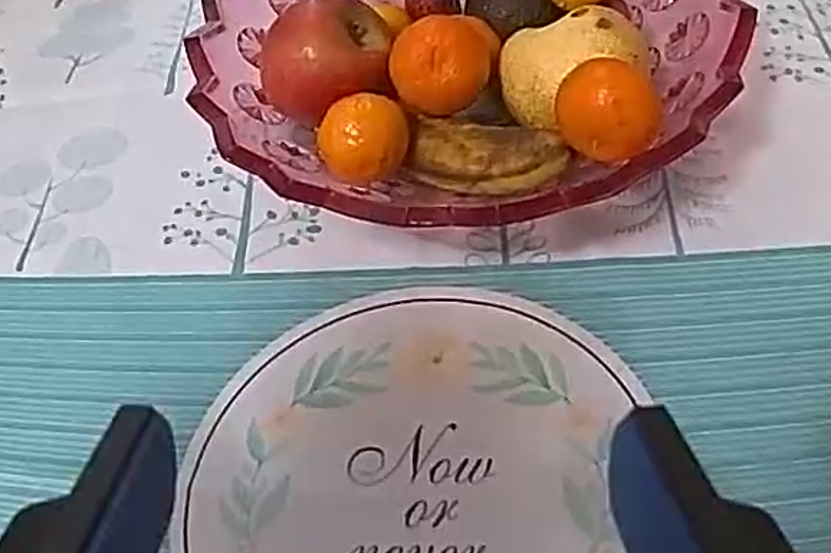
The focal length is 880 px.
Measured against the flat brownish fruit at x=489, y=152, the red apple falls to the left in the image.
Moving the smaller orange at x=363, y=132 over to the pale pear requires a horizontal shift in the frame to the right.
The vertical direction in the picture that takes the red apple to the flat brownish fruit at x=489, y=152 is down.
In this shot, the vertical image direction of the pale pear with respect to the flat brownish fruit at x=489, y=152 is up.
